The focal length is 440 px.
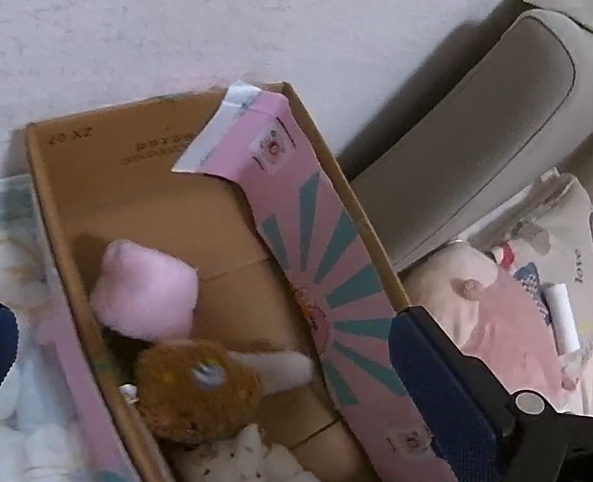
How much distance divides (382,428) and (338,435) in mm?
36

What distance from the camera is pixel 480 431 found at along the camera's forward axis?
0.078 metres

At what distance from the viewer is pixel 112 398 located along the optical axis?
0.172 m

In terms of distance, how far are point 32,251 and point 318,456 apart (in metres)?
0.246

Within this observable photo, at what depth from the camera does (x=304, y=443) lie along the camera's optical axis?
0.300 metres

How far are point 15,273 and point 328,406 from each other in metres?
0.241

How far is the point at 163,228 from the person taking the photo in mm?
324

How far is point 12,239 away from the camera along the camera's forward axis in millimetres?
249

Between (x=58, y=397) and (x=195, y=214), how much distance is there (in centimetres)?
17.4

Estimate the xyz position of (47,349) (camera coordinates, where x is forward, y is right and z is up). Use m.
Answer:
(0.247, -0.155, -0.073)

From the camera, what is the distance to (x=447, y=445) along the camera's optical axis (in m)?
0.089

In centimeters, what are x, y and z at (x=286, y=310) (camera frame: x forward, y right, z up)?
(34.4, -0.7, -5.4)

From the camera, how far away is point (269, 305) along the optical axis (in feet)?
1.112

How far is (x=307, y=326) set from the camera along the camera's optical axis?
0.341 m

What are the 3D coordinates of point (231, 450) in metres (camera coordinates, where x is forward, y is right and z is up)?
(0.222, -0.030, -0.114)

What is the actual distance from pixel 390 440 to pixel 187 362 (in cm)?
16.7

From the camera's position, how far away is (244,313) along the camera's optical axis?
0.327 metres

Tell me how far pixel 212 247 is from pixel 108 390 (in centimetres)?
17.7
